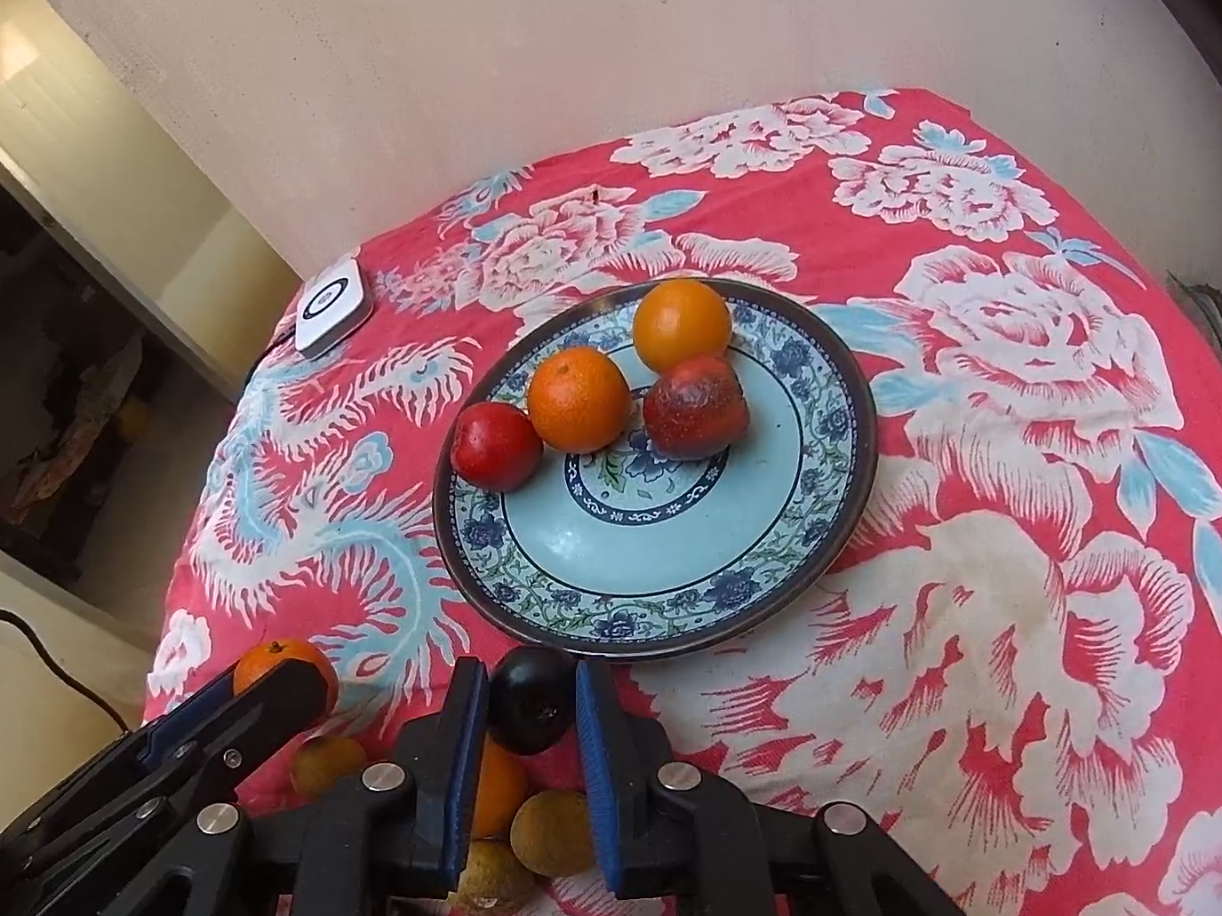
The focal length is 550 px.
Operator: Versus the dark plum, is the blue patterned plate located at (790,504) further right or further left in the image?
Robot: right
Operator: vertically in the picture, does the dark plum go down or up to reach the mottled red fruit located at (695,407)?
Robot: up
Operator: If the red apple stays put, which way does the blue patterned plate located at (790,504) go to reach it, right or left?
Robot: left
